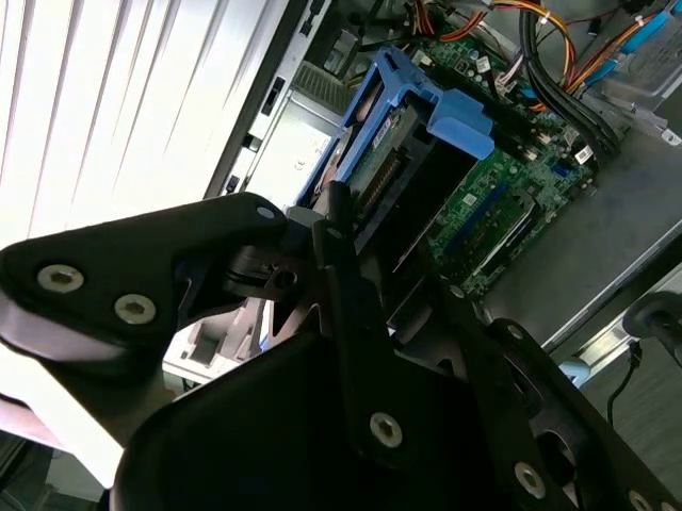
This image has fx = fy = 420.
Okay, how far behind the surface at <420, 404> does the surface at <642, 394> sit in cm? 190.1 cm more distance.
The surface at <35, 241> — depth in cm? Approximately 7.1 cm.
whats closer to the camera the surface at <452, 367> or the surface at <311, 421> The surface at <311, 421> is closer to the camera.
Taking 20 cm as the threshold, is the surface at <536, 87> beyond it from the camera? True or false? True.
